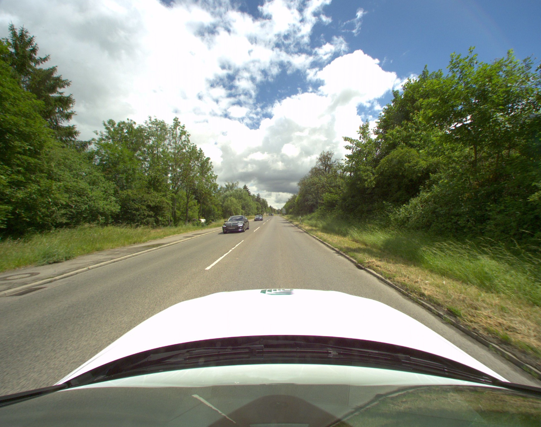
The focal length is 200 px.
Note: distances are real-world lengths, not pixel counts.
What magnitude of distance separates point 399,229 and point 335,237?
396cm

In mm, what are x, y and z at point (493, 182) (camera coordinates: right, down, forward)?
(7988, -1078, 7392)

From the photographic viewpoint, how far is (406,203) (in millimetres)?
12121

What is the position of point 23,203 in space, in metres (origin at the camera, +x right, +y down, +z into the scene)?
(-11.43, -0.40, 9.21)

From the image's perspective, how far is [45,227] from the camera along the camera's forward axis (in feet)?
38.4

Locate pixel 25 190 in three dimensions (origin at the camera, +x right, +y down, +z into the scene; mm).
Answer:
(-11110, -947, 9029)

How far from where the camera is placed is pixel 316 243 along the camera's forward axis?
33.3ft

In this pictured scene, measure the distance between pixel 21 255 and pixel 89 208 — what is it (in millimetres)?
7067

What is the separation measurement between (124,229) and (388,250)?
1690 centimetres

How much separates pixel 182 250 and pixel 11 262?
5119 millimetres

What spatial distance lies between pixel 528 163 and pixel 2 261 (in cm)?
1601

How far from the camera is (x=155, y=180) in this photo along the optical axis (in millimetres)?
20639

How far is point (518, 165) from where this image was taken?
6.42m

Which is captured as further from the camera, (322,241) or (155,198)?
(155,198)

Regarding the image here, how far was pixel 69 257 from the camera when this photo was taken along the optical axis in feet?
25.7

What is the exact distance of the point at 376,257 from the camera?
6.51m

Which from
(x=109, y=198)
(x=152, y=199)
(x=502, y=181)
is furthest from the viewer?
(x=152, y=199)

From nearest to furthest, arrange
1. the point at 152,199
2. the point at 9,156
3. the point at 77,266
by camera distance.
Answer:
1. the point at 77,266
2. the point at 9,156
3. the point at 152,199

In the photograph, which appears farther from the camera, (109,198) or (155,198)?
(155,198)

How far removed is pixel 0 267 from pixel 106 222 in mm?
10389

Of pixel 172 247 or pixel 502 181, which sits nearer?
pixel 502 181

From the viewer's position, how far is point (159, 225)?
21183 mm

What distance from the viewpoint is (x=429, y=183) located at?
11.1 m
